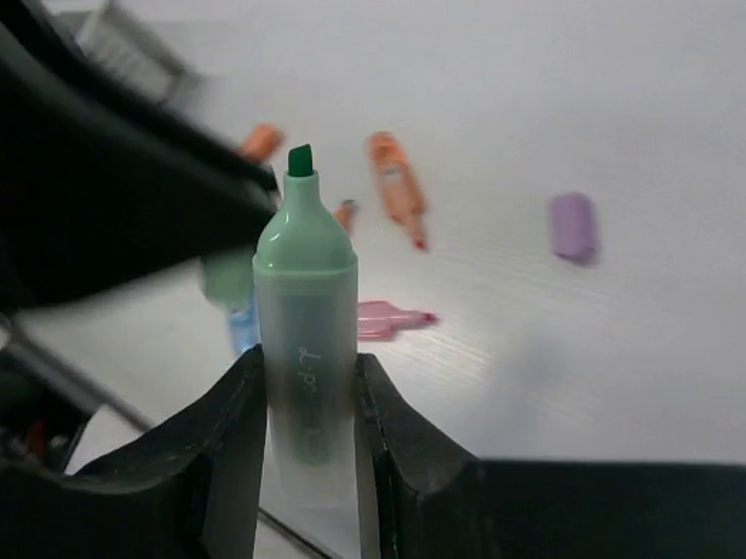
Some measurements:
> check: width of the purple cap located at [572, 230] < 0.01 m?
No
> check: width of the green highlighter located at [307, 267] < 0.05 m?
Yes
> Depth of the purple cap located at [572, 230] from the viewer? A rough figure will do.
35 cm
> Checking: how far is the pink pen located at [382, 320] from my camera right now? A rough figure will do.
40 cm
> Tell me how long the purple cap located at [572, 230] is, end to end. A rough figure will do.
4 cm
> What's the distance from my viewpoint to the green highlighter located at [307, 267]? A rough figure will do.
12 cm
